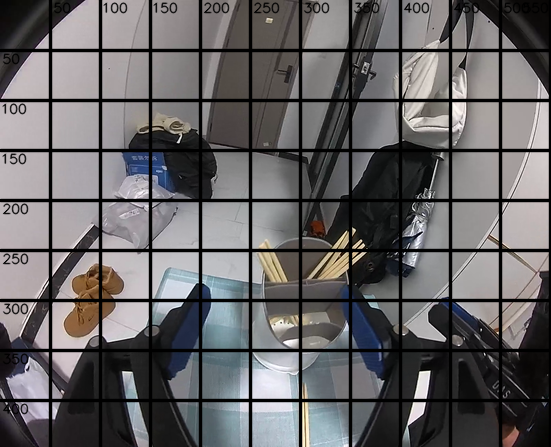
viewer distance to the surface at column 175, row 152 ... 102.3 cm
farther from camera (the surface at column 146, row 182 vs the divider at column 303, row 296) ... The surface at column 146, row 182
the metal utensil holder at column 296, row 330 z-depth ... 22.8 cm
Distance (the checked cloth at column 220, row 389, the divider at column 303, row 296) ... 18.1 cm
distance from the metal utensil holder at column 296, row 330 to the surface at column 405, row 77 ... 54.1 cm
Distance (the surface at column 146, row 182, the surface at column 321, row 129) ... 169.1 cm
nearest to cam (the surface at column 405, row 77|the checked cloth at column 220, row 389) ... The checked cloth at column 220, row 389
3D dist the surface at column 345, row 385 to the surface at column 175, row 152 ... 123.1 cm
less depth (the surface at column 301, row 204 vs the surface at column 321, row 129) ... The surface at column 301, row 204
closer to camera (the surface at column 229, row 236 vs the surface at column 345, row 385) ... The surface at column 345, row 385
